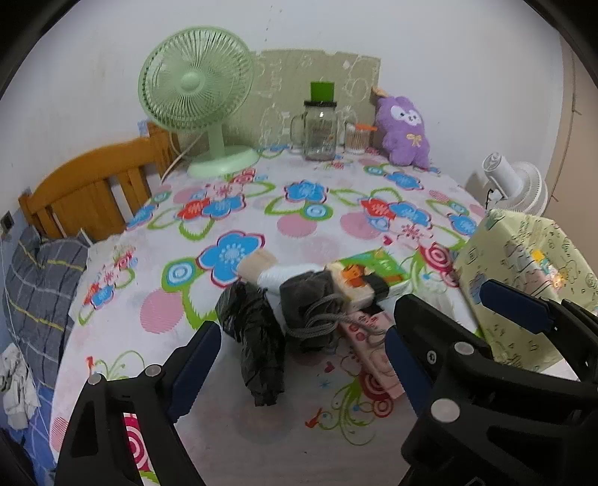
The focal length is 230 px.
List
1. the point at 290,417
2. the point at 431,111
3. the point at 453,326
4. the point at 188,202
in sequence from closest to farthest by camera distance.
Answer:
the point at 453,326, the point at 290,417, the point at 188,202, the point at 431,111

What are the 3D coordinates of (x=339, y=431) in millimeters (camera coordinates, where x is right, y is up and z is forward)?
(27, -123, 133)

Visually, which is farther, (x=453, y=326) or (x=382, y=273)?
(x=382, y=273)

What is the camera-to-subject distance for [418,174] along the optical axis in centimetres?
46.5

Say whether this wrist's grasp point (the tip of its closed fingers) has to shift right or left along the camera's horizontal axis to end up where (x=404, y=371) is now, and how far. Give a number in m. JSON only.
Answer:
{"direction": "right", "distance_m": 0.042}

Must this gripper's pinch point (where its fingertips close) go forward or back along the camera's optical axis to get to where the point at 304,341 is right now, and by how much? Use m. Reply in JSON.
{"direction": "forward", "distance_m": 0.034}

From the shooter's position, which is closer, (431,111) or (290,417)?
(290,417)

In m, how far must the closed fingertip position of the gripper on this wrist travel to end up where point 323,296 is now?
0.035

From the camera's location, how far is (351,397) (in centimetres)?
15.2

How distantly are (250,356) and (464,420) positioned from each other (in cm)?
12.9

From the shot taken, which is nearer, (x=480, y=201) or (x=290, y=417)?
(x=290, y=417)

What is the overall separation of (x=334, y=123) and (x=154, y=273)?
453mm

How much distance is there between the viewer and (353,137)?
1.677 feet

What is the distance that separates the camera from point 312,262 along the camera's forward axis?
0.839 feet

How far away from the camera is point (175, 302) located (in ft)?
0.702

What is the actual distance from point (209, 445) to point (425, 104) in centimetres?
84.8

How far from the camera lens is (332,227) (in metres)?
0.304

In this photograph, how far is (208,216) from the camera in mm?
329

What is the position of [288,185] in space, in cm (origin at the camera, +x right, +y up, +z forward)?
(-2.3, 13.3, 39.3)

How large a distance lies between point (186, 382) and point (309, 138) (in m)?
0.500

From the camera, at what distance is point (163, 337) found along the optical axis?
7.23 inches

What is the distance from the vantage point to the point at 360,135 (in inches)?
19.80

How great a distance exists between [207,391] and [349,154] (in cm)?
57.6

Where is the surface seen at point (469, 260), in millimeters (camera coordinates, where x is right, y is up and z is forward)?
(182, 1, 202)

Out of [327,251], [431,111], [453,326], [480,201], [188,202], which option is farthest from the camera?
[480,201]

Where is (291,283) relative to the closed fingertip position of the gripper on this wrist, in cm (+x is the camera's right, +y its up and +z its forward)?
(-0.7, 2.0, 2.9)

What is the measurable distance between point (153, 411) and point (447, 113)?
870 mm
